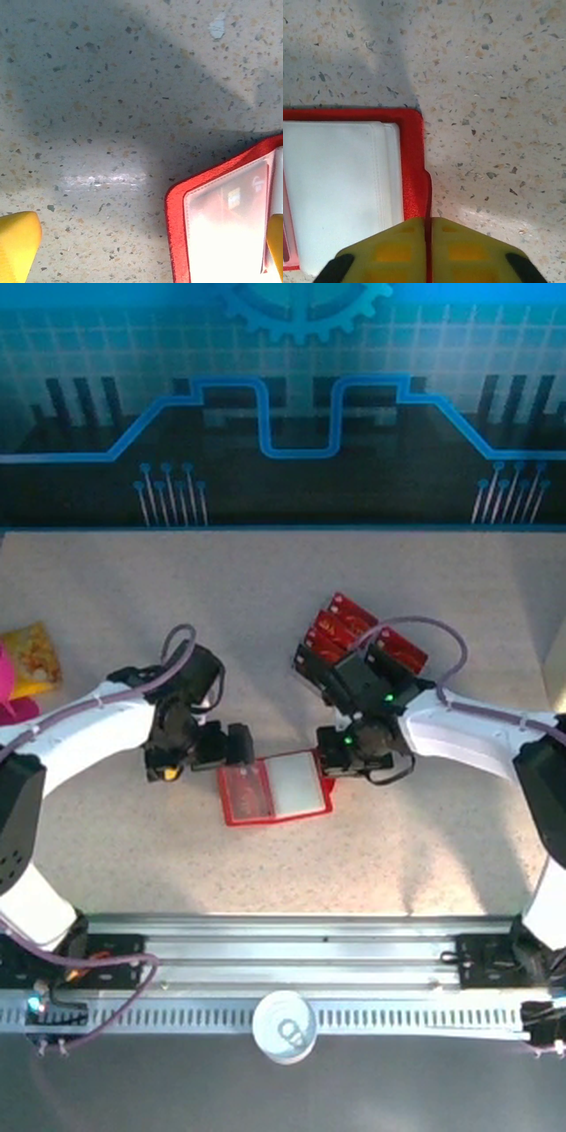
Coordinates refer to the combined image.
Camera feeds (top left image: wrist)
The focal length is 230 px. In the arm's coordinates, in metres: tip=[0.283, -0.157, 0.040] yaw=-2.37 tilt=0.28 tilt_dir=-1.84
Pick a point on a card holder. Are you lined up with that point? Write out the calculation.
Card holder: pixel (220, 230)
Where the gripper would land: (139, 187)
Offset right in the image ≈ 0.047 m
Offset up in the image ≈ -0.032 m
Image right, in the arm's axes = (cos(yaw), sin(yaw)) = (cos(-2.37), sin(-2.37)) = (-0.717, -0.697)
Image up, in the arm's axes = (-sin(yaw), cos(yaw)) = (0.697, -0.717)
Move = offset right × image right + offset up × image up = 0.047 × (-0.717, -0.697) + (-0.032) × (0.697, -0.717) = (-0.056, -0.010) m
Target = tip + move = (0.283, -0.157) + (-0.056, -0.010) = (0.227, -0.167) m
Length of the move = √((-0.056)² + (-0.010)²) = 0.057 m
Lined up (within 0.02 m)? 0.057 ≥ 0.02, so no
